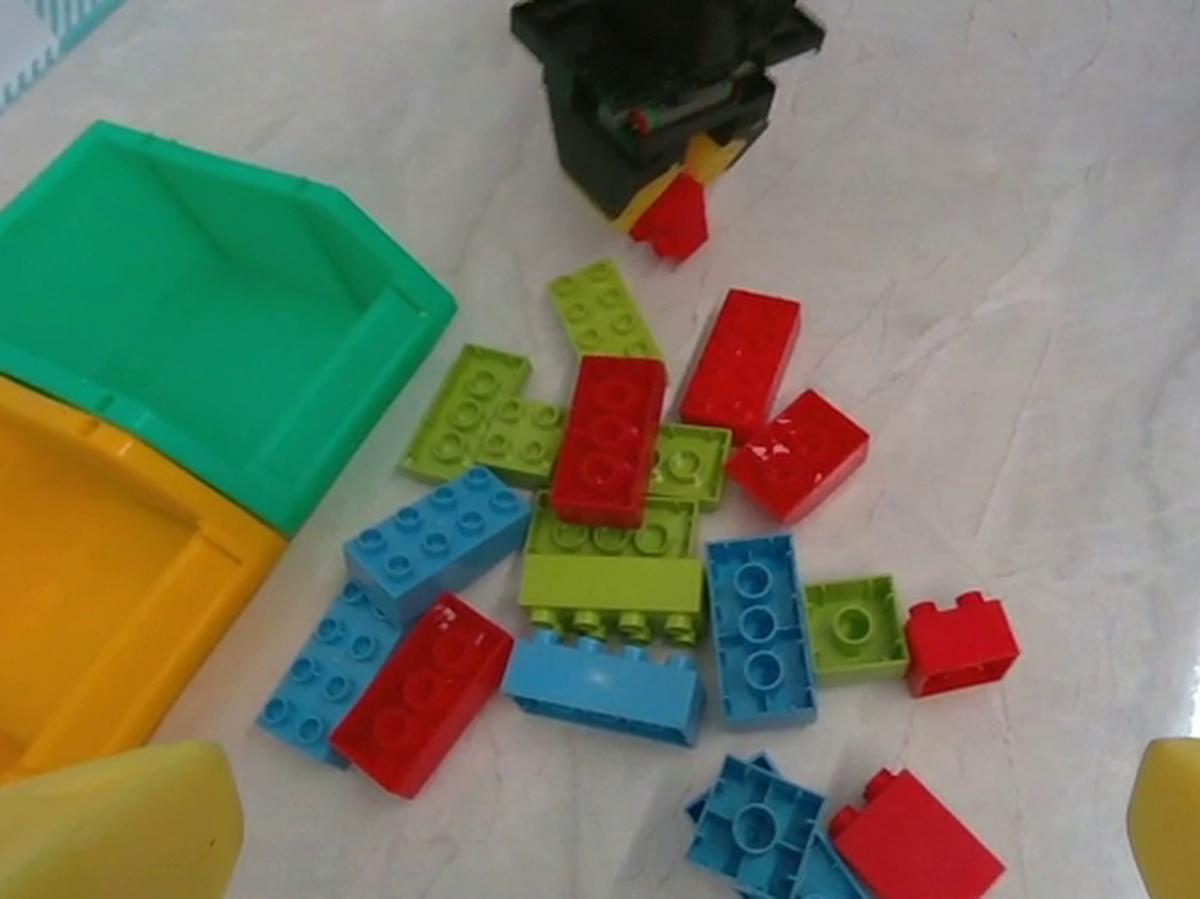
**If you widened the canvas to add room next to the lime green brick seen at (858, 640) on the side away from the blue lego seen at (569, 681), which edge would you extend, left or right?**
right

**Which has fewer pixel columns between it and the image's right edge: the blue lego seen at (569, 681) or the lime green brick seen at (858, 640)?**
the lime green brick

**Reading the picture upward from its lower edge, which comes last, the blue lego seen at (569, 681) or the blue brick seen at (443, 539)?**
the blue brick

